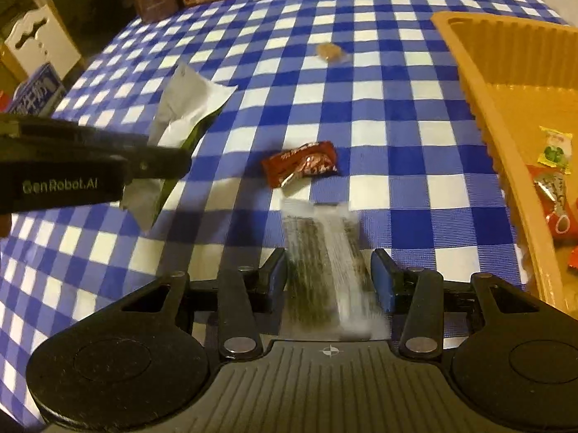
> Which is more close to camera, the orange plastic tray or the small brown wrapped candy?
1) the orange plastic tray 2) the small brown wrapped candy
1) the orange plastic tray
> Determine the length of the red candy packet.
1) 5.5 cm 2) 3.8 cm
1) 5.5 cm
> Estimate the distance between the camera and the red candy packet.
1) 14.5 cm 2) 22.1 cm 3) 9.4 cm 4) 33.9 cm
2) 22.1 cm
